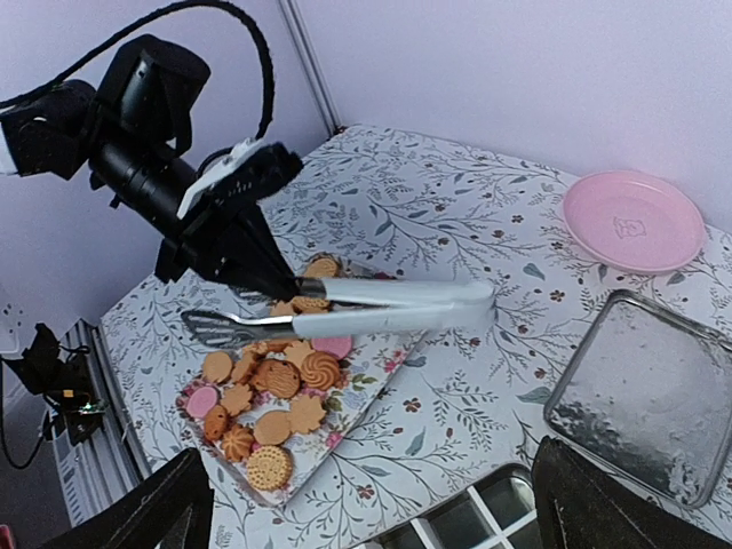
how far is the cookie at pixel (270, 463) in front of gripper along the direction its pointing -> Around 16.9 cm.
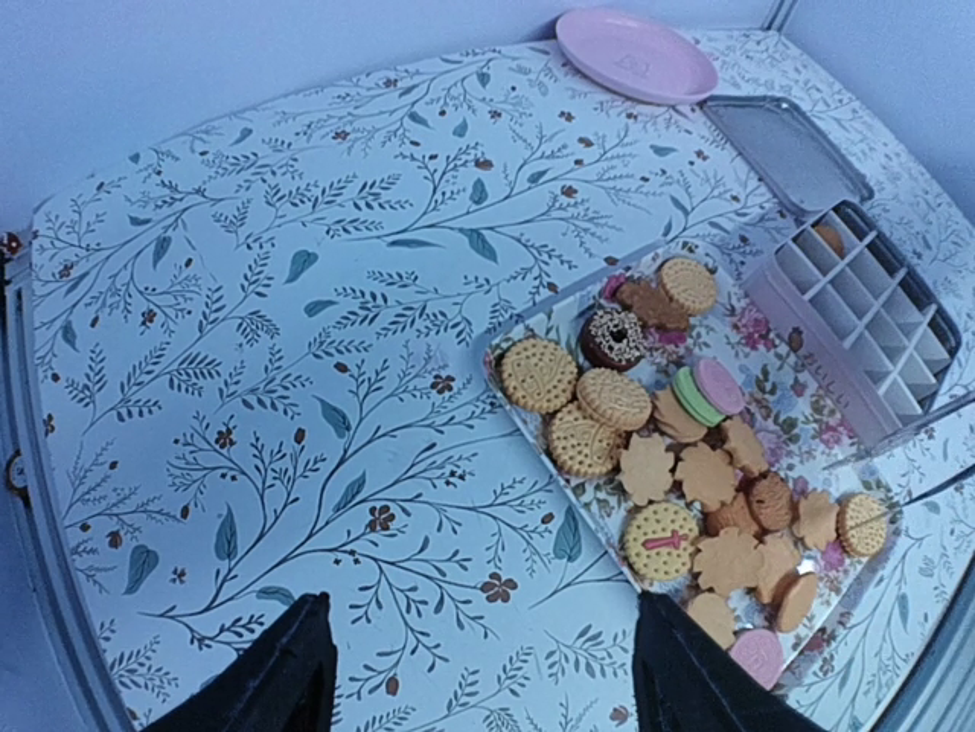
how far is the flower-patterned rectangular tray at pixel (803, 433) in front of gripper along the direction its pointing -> Around 21.3 cm.
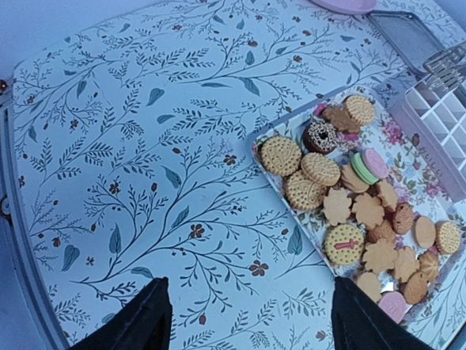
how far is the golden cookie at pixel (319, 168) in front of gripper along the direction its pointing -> Around 19.9 cm.
